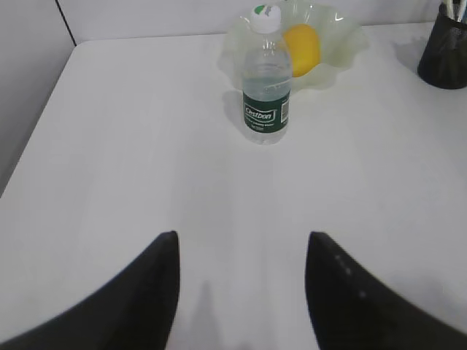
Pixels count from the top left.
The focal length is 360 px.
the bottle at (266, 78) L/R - Right.
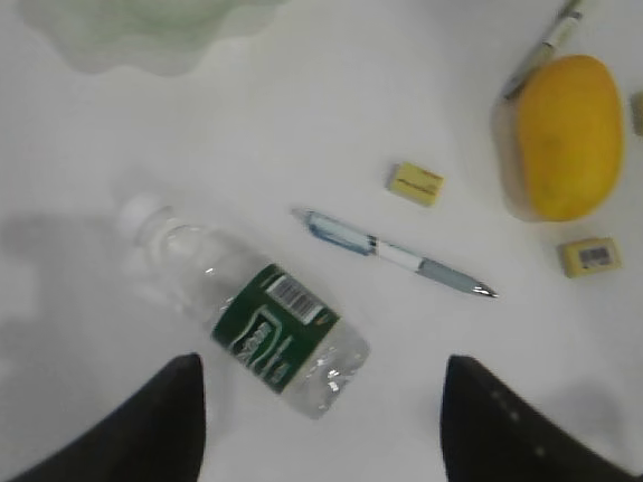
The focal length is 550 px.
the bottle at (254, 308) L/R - Left.
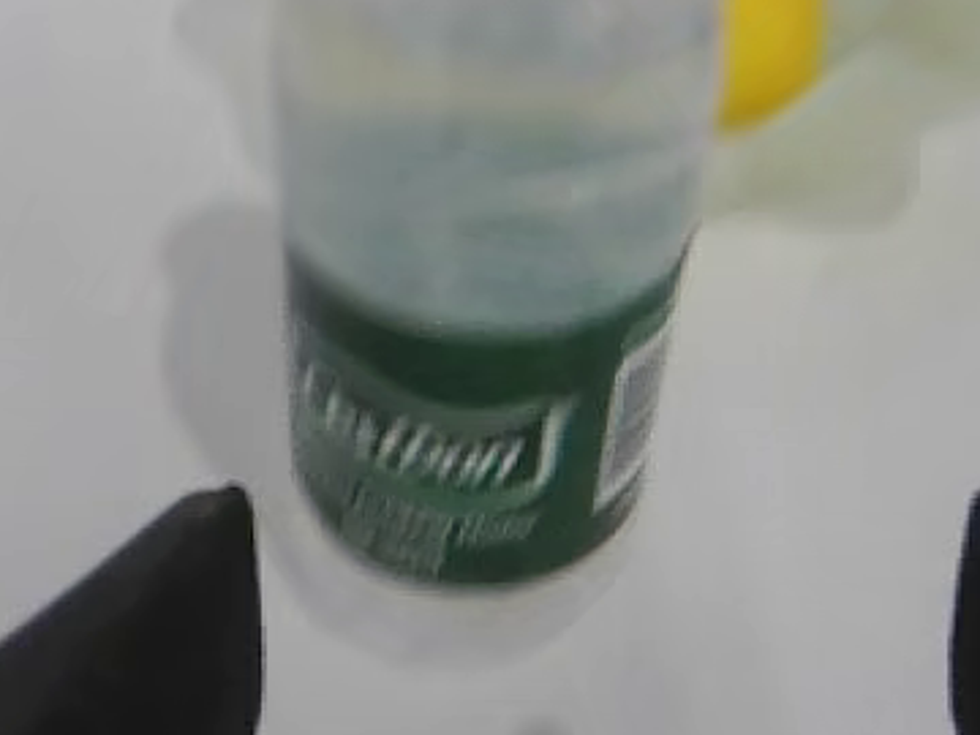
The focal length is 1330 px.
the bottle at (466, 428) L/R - Left.
